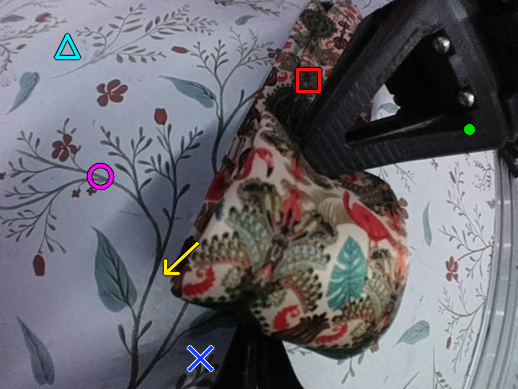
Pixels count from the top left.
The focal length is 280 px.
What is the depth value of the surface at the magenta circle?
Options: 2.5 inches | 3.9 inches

3.9 inches

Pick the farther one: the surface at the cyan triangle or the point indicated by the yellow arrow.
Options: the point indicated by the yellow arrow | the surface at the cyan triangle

the surface at the cyan triangle

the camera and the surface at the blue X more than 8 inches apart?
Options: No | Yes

No

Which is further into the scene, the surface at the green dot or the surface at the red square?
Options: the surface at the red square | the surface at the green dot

the surface at the red square

